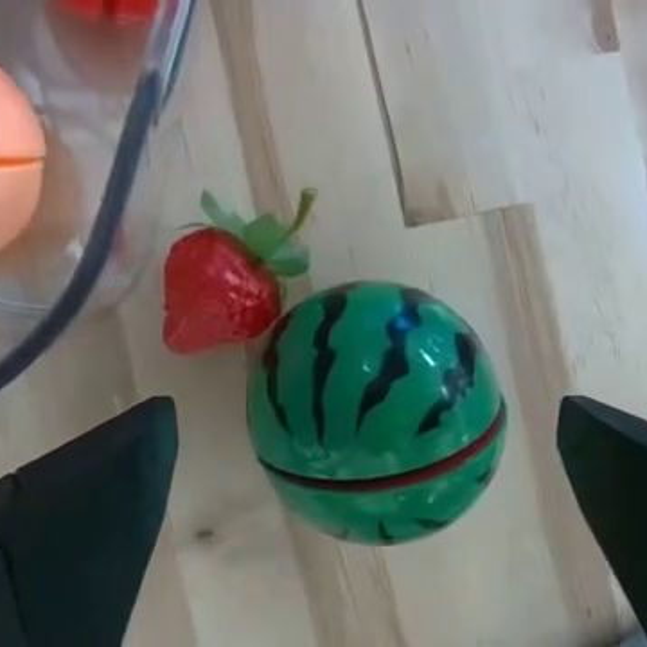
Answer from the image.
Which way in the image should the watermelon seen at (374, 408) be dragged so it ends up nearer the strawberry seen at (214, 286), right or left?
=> left
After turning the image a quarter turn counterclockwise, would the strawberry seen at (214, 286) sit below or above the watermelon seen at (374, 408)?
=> below
